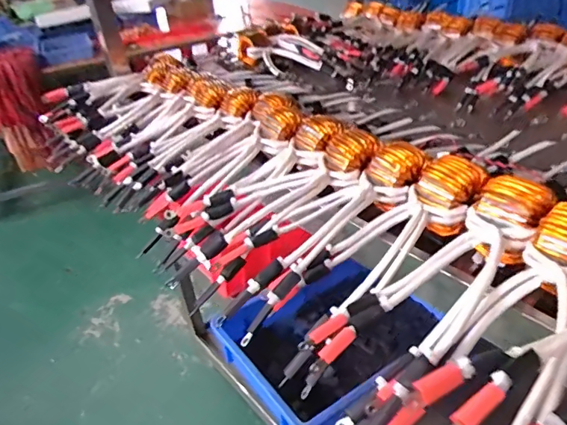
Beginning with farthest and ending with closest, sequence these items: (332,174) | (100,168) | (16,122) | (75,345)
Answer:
1. (16,122)
2. (75,345)
3. (100,168)
4. (332,174)

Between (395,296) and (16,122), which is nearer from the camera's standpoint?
(395,296)

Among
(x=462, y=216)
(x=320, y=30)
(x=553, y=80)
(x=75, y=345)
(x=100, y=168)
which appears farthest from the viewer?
(x=75, y=345)

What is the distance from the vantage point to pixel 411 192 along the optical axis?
20.56 inches

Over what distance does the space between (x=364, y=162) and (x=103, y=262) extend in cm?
199.0

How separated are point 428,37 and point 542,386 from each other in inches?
35.93

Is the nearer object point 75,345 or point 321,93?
point 321,93

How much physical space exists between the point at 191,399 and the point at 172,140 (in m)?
0.960

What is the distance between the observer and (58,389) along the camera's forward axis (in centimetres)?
148.5

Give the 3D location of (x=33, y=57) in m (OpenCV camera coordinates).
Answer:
(-1.109, -0.690, 2.024)

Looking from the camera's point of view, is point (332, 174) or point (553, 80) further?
point (553, 80)

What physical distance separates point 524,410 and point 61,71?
236.6cm

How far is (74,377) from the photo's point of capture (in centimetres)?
152.0

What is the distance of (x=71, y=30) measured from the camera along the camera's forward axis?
2.230 m

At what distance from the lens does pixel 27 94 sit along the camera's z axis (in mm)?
2048

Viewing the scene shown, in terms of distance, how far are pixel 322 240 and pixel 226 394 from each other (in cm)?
106.2

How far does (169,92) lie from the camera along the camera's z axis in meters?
0.874

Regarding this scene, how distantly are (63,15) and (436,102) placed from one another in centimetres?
205.5

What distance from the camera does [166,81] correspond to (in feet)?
2.953

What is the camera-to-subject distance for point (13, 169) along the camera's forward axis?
2.344 meters

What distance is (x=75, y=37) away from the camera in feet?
7.164

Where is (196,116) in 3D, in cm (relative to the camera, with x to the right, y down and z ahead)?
(-15.4, -16.9, 80.0)

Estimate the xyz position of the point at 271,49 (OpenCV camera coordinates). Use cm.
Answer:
(-2.8, -38.6, 107.7)
